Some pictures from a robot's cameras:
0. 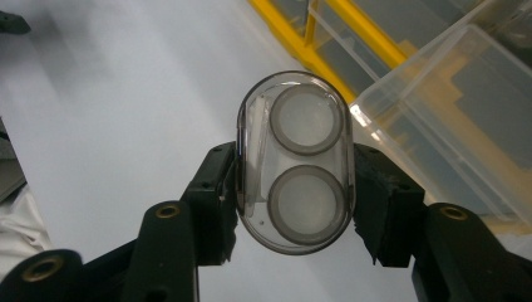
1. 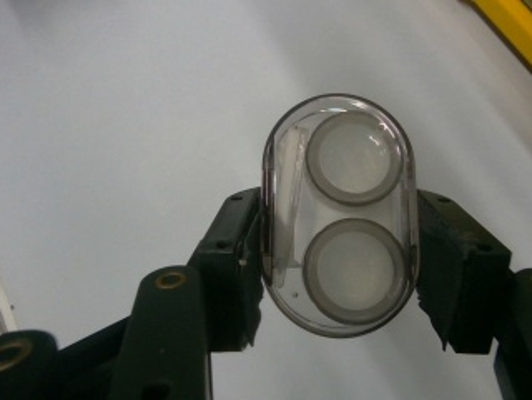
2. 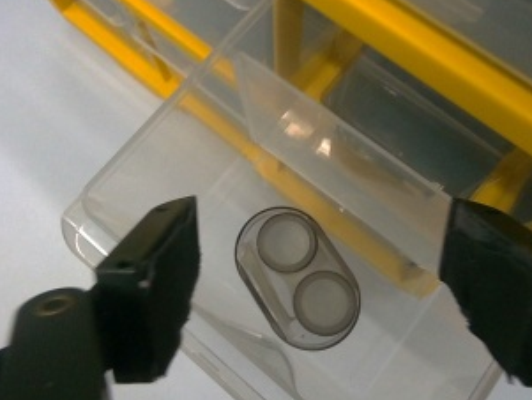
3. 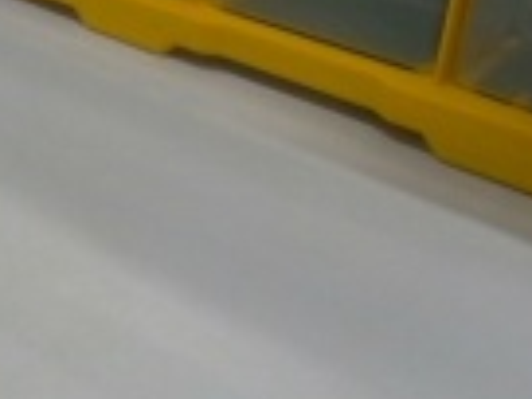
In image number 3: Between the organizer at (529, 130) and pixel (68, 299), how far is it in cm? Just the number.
17.2

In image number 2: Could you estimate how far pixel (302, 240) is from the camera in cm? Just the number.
17.1

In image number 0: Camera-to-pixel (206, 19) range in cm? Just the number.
36.7

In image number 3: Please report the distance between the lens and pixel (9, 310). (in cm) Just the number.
24.4

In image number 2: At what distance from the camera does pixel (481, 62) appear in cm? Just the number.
10.0

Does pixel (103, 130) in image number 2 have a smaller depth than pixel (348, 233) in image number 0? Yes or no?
no

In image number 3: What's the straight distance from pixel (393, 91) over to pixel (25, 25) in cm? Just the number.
19.4

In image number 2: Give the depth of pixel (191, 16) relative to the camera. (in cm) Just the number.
20.6

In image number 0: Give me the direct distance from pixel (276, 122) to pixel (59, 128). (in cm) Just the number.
35.3

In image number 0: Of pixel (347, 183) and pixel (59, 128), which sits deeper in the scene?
pixel (59, 128)

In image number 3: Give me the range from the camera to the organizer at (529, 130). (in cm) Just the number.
31.3

